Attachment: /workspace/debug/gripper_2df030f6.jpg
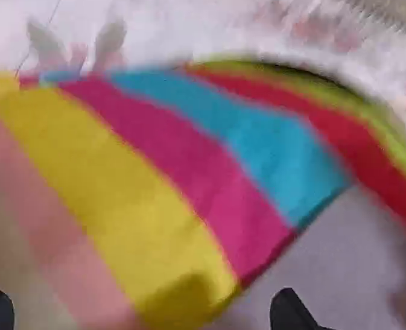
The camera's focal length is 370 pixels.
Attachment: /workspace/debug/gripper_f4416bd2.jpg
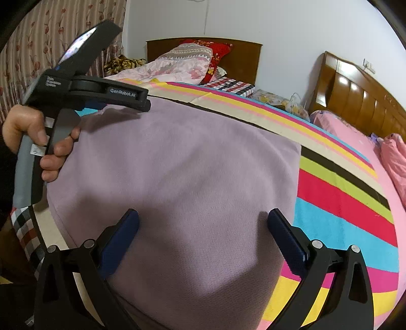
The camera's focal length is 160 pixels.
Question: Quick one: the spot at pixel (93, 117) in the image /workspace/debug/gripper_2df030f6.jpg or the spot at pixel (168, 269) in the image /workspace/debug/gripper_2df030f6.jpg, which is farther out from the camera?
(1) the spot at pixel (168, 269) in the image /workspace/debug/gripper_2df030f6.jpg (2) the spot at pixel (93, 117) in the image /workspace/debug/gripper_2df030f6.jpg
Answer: 2

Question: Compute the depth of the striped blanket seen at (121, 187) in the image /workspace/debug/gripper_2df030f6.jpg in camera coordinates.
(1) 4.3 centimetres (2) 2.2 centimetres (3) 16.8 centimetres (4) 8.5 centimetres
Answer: 3

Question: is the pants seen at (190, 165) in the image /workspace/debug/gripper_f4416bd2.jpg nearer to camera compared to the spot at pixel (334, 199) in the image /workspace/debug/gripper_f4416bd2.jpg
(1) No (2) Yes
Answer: 2

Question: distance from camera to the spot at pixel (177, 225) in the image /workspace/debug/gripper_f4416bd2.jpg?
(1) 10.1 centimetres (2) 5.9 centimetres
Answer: 1

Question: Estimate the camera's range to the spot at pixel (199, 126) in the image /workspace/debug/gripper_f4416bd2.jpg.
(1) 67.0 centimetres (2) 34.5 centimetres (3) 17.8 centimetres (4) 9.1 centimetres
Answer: 3

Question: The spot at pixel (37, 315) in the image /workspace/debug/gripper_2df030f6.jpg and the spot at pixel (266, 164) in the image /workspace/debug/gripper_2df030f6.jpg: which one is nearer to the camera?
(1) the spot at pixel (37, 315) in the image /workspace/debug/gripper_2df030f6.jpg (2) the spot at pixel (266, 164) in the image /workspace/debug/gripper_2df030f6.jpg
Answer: 1

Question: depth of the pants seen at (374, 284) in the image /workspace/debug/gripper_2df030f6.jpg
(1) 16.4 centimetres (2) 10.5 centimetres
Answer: 1

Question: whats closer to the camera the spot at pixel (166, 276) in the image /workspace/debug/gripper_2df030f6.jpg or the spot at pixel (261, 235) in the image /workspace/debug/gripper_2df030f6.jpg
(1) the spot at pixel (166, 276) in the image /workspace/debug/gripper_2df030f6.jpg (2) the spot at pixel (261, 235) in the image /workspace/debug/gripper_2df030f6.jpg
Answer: 1

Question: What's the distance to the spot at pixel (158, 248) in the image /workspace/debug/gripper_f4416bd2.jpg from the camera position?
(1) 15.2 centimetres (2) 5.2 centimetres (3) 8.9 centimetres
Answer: 3

